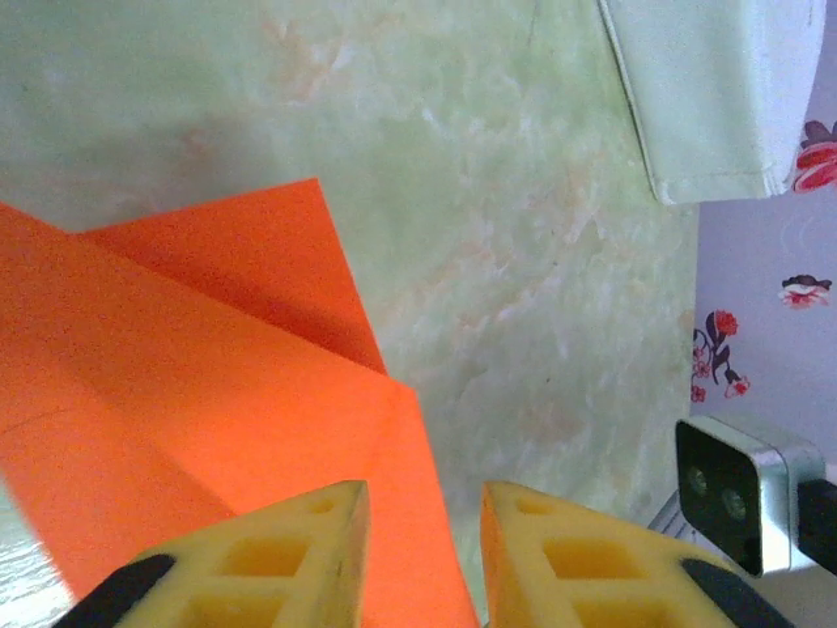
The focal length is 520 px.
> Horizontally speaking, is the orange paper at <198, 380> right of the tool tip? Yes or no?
No.
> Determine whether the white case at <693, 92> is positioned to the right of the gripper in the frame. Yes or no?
Yes.
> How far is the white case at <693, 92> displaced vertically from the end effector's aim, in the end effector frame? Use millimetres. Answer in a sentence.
The gripper-frame vertical offset from the gripper line to the white case at <693, 92> comes out to 35 mm up.
